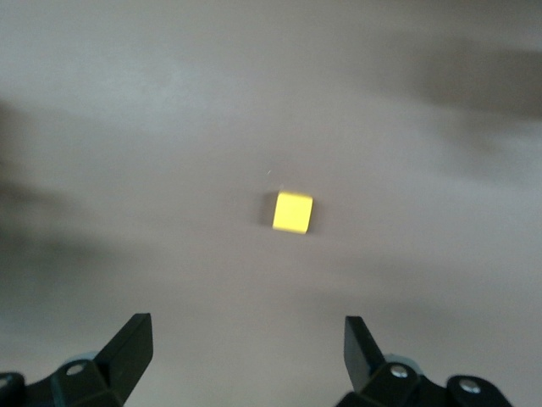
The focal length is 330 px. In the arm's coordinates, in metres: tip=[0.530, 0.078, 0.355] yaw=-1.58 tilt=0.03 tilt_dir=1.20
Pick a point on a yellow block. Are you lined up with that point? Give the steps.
Yellow block: pixel (294, 207)
Where the gripper would land: (271, 219)
Offset right in the picture ≈ 0.034 m
Offset up in the picture ≈ 0.024 m
Picture right, in the arm's axes = (cos(yaw), sin(yaw)) = (cos(-1.58), sin(-1.58)) = (-0.009, -1.000)
Picture up, in the arm's axes = (-sin(yaw), cos(yaw)) = (1.000, -0.009)
Move = offset right × picture right + offset up × picture up = 0.034 × (-0.009, -1.000) + 0.024 × (1.000, -0.009) = (0.024, -0.034) m
New position = tip + move = (0.530, 0.078) + (0.024, -0.034) = (0.554, 0.044) m
Length of the move = √(0.024² + (-0.034)²) = 0.042 m
Lined up (within 0.02 m)? 0.042 ≥ 0.02, so no
